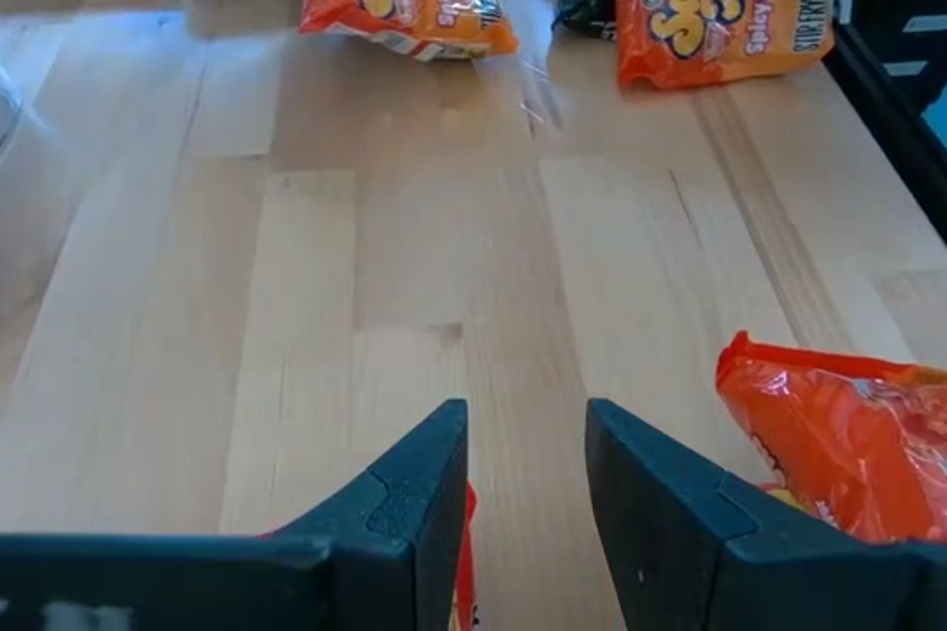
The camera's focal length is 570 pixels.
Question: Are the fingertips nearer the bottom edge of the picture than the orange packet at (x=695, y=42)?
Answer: yes

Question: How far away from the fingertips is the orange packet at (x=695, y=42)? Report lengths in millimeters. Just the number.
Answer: 291

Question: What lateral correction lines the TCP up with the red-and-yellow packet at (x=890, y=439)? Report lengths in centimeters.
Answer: right by 9.0

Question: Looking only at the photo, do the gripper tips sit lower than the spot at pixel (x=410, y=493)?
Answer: no

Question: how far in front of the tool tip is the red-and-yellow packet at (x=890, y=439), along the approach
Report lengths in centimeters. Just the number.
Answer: 2.1

